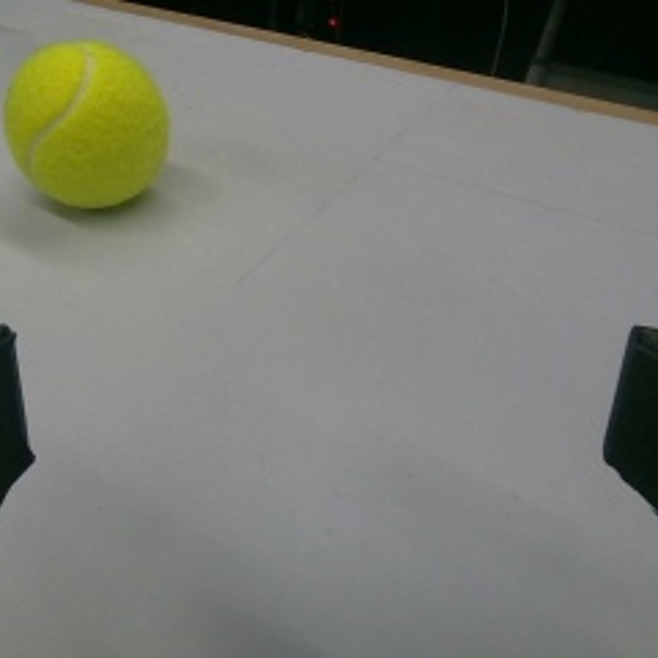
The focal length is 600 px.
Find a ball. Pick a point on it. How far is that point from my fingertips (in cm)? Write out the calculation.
Where the fingertips would meet: at (312, 363), depth ≈ 11.2 cm
Ball: at (86, 113), depth ≈ 22.0 cm
Ahead = object depth - fingertip depth = 22.0 - 11.2 = 10.8 cm
Right of the fingertips ≈ -7.5 cm
Down from the fingertips ≈ -8.6 cm
Straight-line distance = √(ahead² + right² + down²) = √(10.8² + (-7.5)² + (-8.6)²) = 15.7 cm
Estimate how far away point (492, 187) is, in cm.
29.5
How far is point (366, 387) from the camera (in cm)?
18.7
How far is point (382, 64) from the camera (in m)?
0.448
